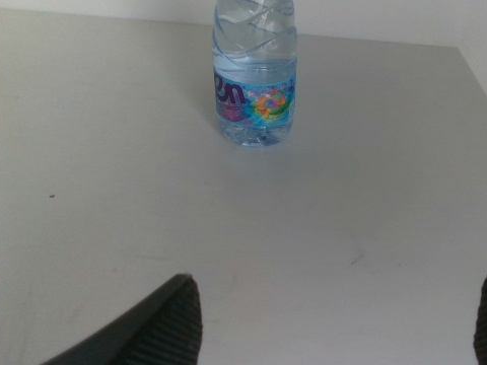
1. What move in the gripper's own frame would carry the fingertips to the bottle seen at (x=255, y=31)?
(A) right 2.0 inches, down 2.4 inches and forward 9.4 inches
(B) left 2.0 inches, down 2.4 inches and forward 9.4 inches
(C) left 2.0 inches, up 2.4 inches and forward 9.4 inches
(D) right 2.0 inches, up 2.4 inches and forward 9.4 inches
(C)
